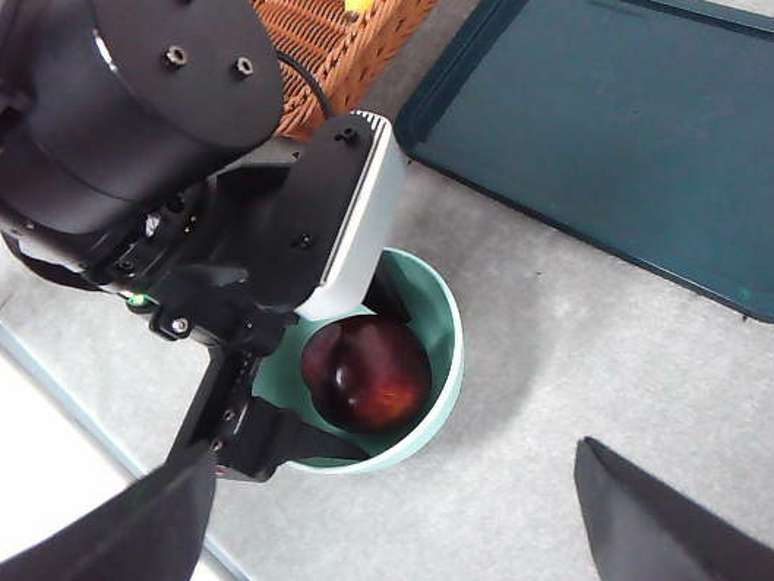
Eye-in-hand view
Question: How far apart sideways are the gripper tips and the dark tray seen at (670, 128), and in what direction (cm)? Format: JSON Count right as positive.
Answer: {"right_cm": 15.3}

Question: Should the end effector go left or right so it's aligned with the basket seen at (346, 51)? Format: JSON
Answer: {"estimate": "left"}

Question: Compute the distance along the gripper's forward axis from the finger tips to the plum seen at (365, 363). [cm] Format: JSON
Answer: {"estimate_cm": 17.7}

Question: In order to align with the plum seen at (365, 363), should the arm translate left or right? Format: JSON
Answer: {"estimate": "left"}

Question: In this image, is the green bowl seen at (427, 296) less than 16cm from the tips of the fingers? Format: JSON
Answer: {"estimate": false}

